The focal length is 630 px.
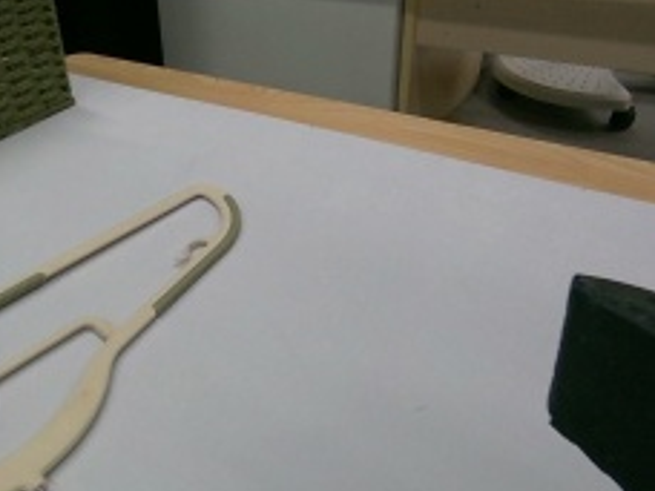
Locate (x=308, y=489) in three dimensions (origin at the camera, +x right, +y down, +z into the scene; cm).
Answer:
(-0.8, 9.4, 24.1)

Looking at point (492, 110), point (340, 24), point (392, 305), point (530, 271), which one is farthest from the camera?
point (492, 110)

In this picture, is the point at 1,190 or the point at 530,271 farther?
the point at 1,190

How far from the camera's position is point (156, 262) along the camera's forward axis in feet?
1.171

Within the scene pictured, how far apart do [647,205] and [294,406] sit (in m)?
0.260

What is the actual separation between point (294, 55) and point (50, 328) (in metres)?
1.473

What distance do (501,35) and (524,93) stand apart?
47.1 centimetres

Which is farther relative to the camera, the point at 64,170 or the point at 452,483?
the point at 64,170

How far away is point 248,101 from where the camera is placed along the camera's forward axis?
23.12 inches

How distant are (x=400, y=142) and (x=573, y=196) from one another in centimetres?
14.7

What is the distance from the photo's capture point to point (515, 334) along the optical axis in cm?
31.5

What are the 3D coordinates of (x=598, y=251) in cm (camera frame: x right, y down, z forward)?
(14.5, 0.3, 37.2)

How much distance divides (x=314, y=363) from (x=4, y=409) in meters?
0.146

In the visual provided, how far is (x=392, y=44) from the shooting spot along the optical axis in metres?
1.537

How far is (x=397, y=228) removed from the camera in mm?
388

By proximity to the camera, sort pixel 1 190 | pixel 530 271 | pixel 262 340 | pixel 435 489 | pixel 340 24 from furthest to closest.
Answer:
1. pixel 340 24
2. pixel 1 190
3. pixel 530 271
4. pixel 262 340
5. pixel 435 489

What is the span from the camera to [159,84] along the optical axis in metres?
0.620

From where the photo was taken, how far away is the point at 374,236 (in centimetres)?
38.1

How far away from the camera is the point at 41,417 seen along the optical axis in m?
0.262

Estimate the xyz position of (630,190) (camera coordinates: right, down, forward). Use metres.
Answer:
(0.199, -0.036, 0.462)

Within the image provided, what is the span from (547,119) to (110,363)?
182.2 centimetres

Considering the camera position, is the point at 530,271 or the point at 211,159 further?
the point at 211,159

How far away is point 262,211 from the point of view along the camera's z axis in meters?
0.404
